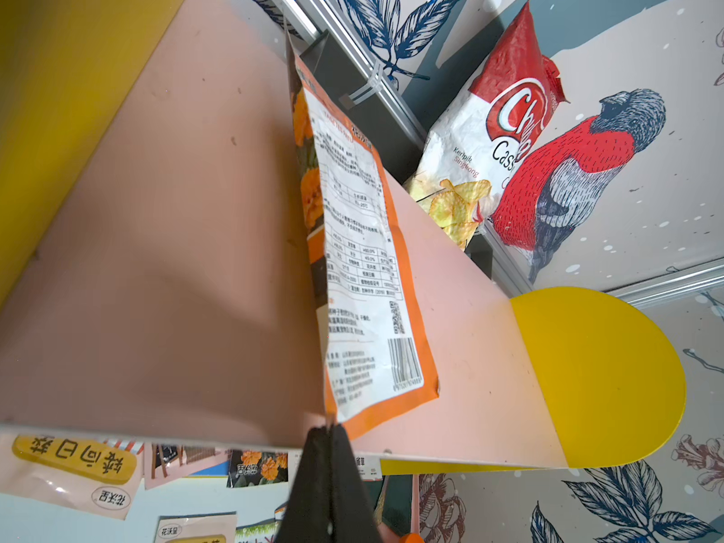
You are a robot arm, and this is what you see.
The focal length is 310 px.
[INFO] the bag near [484, 132] distance along gripper axis (metres): 0.26
[INFO] left or right from the jaws to the bag near [484, 132]: right
[INFO] Wrist image vertical direction from the gripper's centerline for the bag near [484, 132]: up
